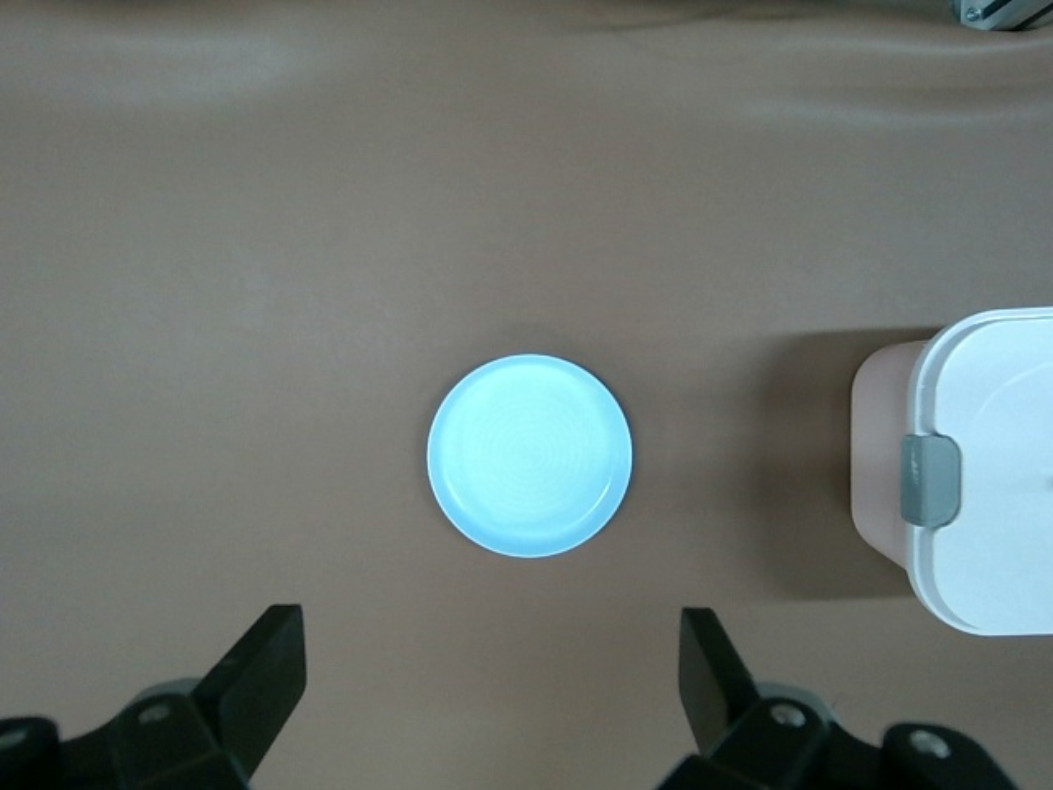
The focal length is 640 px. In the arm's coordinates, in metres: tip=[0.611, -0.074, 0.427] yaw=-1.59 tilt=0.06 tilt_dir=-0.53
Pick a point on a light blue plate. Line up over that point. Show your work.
Light blue plate: at (528, 443)
Going straight down, the gripper lands at: (509, 452)
Offset right in the picture ~ 0.018 m
Offset up in the picture ~ 0.007 m
Picture right, in the arm's axes = (cos(yaw), sin(yaw)) = (cos(-1.59), sin(-1.59)) = (-0.019, -1.000)
Picture up, in the arm's axes = (-sin(yaw), cos(yaw)) = (1.000, -0.019)
Move = offset right * picture right + offset up * picture up = 0.018 * (-0.019, -1.000) + 0.007 * (1.000, -0.019) = (0.007, -0.018) m
Target = tip + move = (0.611, -0.074) + (0.007, -0.018) = (0.618, -0.092) m
Distance to move = sqrt(0.007**2 + (-0.018)**2) = 0.019 m
Lined up to begin with (within 0.02 m)? 0.019 < 0.02, so yes
